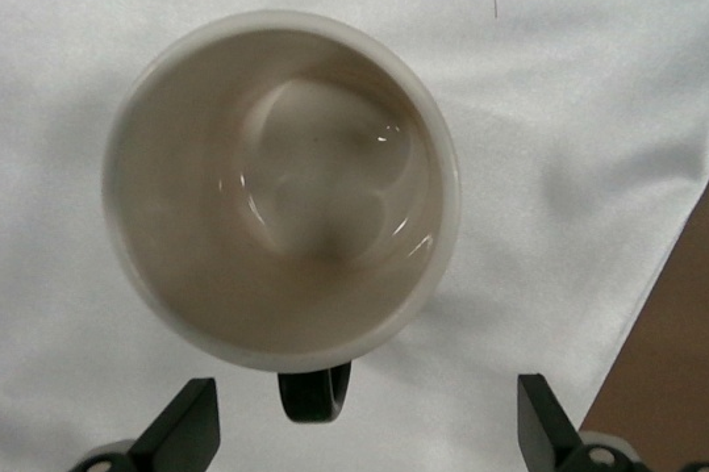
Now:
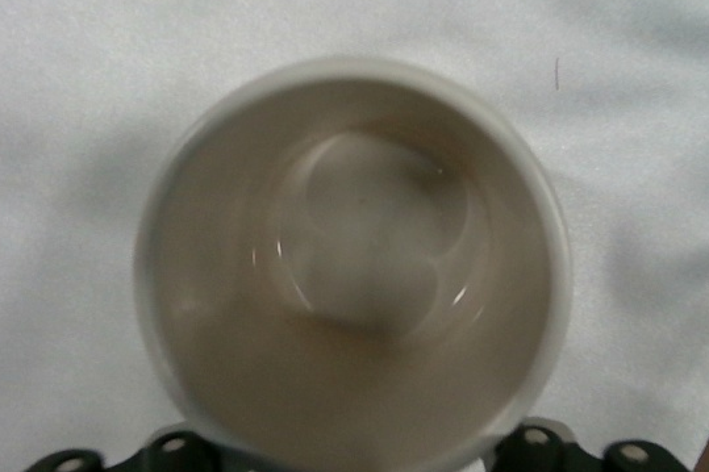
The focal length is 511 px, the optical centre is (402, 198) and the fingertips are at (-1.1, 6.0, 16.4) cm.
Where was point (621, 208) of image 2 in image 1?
[556, 126]
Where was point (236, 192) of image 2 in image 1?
[194, 131]
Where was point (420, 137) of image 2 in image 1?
[361, 81]
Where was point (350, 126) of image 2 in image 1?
[301, 72]
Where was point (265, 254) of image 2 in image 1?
[230, 185]
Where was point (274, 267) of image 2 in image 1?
[239, 198]
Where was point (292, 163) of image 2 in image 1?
[251, 106]
